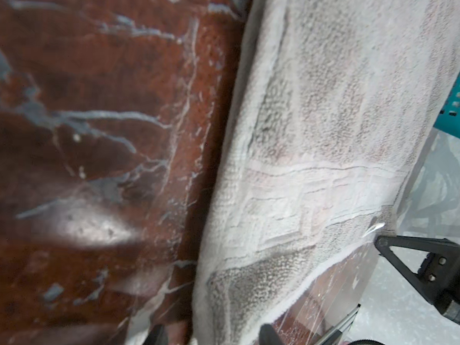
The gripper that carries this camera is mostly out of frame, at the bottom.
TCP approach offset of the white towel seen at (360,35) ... 6cm
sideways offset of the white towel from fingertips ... right by 6cm
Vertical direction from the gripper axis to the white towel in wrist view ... up
